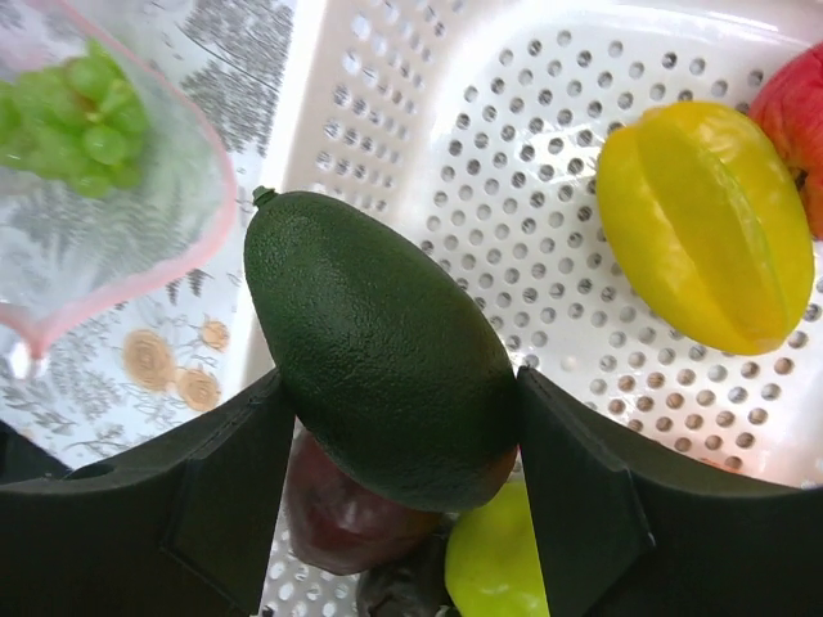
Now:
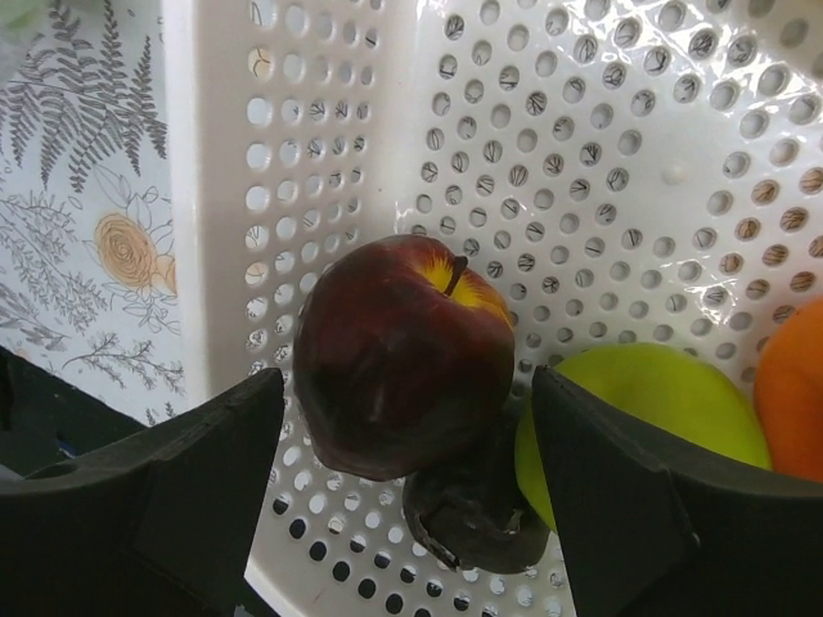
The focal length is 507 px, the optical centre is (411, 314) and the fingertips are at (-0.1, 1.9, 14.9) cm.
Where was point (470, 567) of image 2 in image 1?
out of view
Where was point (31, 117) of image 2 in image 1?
[92, 248]
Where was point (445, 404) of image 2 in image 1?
[396, 519]
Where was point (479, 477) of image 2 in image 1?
[416, 577]
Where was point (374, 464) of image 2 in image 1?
[338, 561]
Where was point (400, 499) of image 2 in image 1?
[353, 594]
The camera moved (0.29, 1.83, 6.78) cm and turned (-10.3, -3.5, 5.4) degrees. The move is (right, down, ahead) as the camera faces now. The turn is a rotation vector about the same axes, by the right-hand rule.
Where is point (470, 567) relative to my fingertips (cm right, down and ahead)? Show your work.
In image 1: out of view, so can't triangulate
Depth: about 18.3 cm
Right of the camera = (x - centre x) * depth / focal length = (470 - 411) * 18.3 / 507 = 2.1 cm
Down from the camera = (y - centre y) * depth / focal length = (567 - 314) * 18.3 / 507 = 9.1 cm
From the fingertips = (right, down, depth) - fingertips = (2.1, 9.1, 18.3) - (-0.1, 1.9, 14.9) = (2.2, 7.2, 3.4) cm
Would closing now pinch that exact spot? no
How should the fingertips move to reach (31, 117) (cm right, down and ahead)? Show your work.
In image 1: (92, 248)
Lens distortion: small
Without the rotation = (92, 248) rotated by (10.3, 3.5, -5.4) degrees = (115, 186)
Shift in x = 115 - 31 = 84 px
Pixels from centre = 115 - 411 = -296 px
Depth = (focal length * move right - pixels from centre * move ahead) / shift = (507 * 0.29 - (-296) * 6.78) / 84 = (147.03 - (-2006.88)) / 84 = 2153.91 / 84 = 25.6 cm
Right of the camera: about -19.5 cm
Down from the camera: about -10.1 cm
From the fingertips = (right, down, depth) - fingertips = (-19.5, -10.1, 25.6) - (-0.1, 1.9, 14.9) = (-19.4, -12.0, 10.7) cm
Would closing now pinch that exact spot? no
